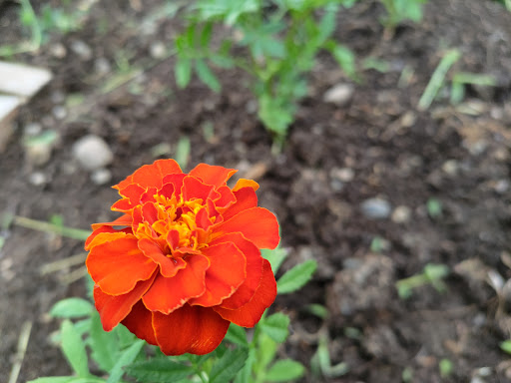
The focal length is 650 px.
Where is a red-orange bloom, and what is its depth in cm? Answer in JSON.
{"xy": [183, 257], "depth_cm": 18.4}
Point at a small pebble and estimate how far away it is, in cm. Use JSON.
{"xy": [92, 153], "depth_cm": 35.3}
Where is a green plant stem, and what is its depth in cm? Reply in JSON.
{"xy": [52, 227], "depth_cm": 33.0}
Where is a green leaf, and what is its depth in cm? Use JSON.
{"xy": [103, 344], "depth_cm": 21.2}
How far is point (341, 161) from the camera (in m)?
0.35
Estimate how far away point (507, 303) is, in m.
0.28
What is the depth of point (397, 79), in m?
0.38
